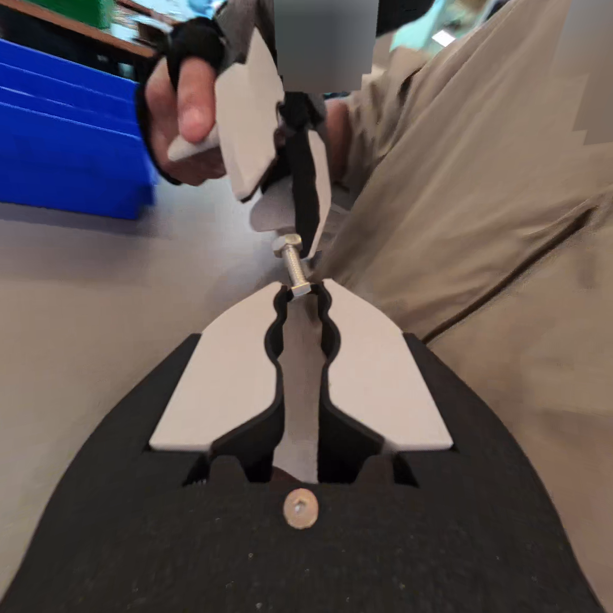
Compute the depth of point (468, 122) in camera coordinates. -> 28.9 centimeters
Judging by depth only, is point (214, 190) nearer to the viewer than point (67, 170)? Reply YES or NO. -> NO
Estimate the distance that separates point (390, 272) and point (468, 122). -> 16.3 centimeters
